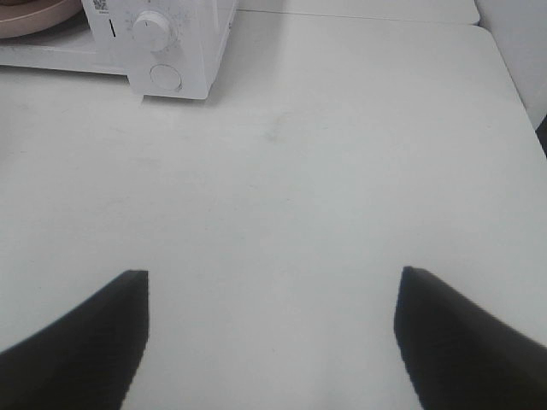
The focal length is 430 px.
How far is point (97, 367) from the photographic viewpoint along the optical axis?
0.286 feet

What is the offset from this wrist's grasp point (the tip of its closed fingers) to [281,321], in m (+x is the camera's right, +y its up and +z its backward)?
(0.006, -0.079, -0.238)

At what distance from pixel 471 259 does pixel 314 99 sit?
0.267m

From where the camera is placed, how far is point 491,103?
1.804ft

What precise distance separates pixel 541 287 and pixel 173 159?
380 millimetres

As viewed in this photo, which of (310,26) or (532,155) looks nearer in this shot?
(532,155)

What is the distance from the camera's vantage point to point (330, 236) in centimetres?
41.4

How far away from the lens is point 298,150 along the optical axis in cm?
48.7

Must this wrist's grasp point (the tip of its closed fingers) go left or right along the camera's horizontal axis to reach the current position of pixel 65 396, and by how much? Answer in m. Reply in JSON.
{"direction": "left", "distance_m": 0.036}

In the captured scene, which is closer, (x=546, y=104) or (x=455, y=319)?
(x=455, y=319)

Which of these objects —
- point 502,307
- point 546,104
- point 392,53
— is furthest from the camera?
point 392,53

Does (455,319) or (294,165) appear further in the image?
(294,165)

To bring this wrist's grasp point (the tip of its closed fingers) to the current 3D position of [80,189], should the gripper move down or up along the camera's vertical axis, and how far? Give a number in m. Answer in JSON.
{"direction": "up", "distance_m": 0.032}

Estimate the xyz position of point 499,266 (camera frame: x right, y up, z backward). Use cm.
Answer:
(20.8, -7.0, -39.8)

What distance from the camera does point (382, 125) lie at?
517 millimetres

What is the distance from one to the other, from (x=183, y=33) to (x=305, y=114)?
17.0 centimetres

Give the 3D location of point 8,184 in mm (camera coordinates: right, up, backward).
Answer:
(-275, 6, -447)

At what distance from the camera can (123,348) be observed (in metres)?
0.100

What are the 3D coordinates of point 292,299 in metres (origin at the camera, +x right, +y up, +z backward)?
(0.017, -0.095, -0.371)

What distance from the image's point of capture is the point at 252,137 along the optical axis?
499 mm

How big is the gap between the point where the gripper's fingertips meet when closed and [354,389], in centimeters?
24.6

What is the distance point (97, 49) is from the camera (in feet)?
1.564

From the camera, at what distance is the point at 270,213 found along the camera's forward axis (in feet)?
1.407

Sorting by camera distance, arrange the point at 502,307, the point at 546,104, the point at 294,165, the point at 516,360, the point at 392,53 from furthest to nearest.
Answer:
the point at 392,53
the point at 546,104
the point at 294,165
the point at 502,307
the point at 516,360

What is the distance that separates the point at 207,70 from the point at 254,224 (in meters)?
0.197

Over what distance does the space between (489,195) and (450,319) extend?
408mm

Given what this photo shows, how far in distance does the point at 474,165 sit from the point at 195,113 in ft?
1.083
